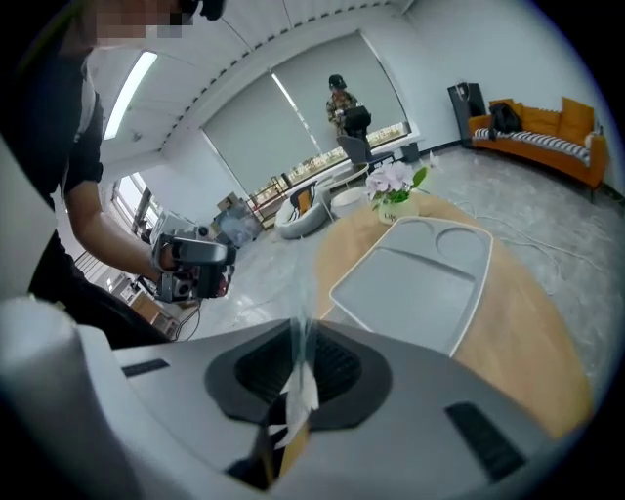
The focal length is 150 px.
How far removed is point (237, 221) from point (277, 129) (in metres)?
1.965

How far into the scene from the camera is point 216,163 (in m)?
2.582

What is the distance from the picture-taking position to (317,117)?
2098 mm

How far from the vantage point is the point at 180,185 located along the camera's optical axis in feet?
9.207

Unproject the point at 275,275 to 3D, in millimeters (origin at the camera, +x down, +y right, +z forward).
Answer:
(293, -304, 1533)

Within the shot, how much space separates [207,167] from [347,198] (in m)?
3.025

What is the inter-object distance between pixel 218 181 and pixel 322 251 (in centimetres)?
333.6

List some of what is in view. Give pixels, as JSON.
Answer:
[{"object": "thin pale strip", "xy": [296, 388]}]

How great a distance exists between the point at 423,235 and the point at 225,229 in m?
3.285

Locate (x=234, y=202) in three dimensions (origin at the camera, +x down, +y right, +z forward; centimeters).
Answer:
(-97.2, -147.3, 287.6)

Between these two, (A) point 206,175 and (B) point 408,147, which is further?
(A) point 206,175

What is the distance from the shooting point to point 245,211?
2964mm

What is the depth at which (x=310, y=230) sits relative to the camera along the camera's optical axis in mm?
1862

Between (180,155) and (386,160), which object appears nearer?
(386,160)

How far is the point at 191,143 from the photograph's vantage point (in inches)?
89.36

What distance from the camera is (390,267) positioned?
22.8cm

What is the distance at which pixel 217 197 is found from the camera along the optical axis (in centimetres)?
302.2
